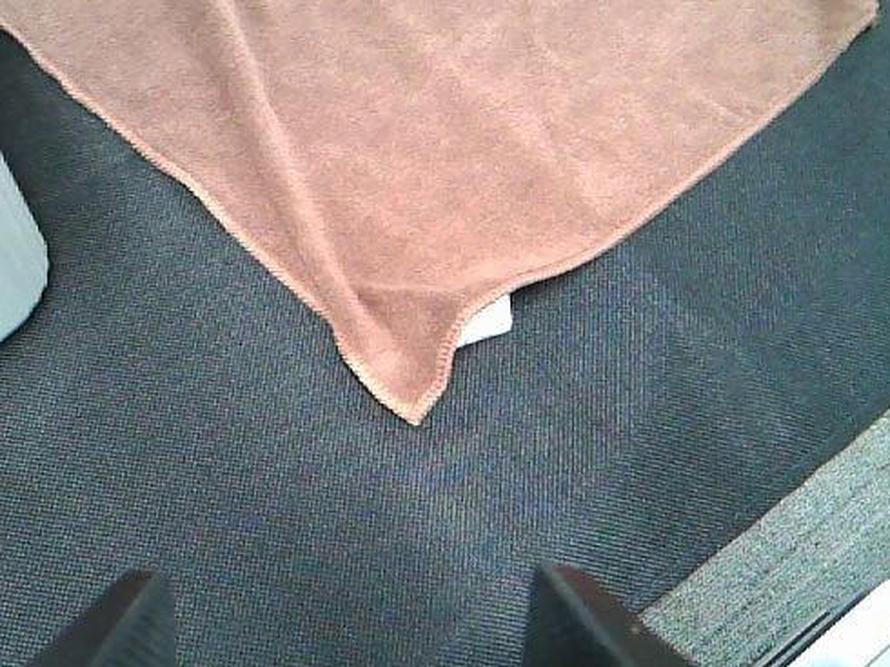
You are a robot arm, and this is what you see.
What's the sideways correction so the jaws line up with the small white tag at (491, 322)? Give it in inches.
Roughly 2.6 in to the right for the small white tag at (491, 322).
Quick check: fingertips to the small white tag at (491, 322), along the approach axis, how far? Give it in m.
0.259 m or so.
